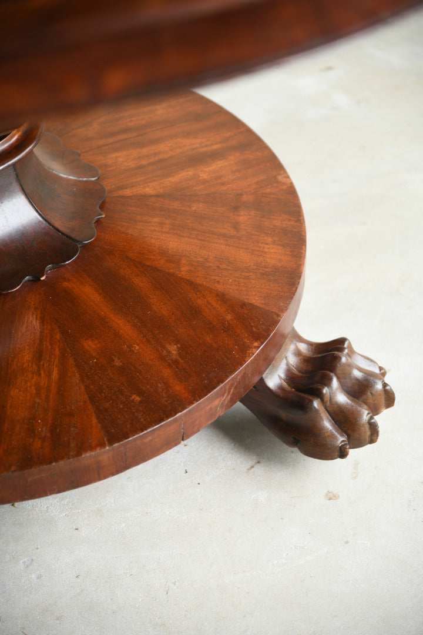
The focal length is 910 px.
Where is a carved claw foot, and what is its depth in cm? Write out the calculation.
Position in the image: (321, 397)
Edge pixels: (252, 388), (390, 405)
Apparent size = sqrt((390 - 252)^2 + (405 - 388)^2) = 139 px
True size: about 15.0 cm
Depth = focal length * true size / apparent size = 910 * 15.0 / 139 = 98.2 cm
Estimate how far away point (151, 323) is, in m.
0.842
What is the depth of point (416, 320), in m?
1.203
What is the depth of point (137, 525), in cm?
97.2
